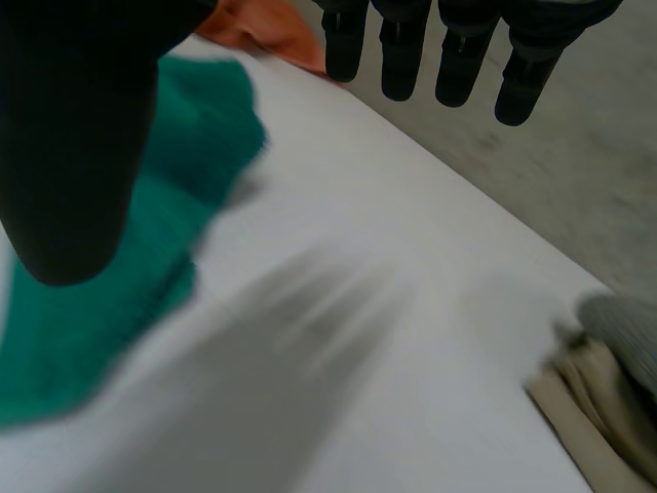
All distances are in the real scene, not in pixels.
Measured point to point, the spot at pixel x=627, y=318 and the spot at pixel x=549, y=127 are 38 cm apart.
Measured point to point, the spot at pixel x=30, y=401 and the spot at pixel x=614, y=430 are 36 cm apart.
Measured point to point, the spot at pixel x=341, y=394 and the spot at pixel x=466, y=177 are 54 cm apart.
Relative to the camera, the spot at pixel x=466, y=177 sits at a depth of 68 cm.
